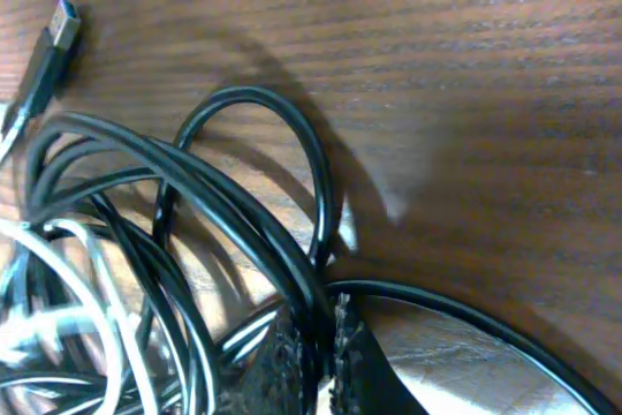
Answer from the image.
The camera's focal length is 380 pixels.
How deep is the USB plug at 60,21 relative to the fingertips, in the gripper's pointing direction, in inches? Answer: 2.6 inches
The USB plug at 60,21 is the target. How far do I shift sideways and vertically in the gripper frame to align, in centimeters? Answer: 8.4 centimeters left; 7.6 centimeters up
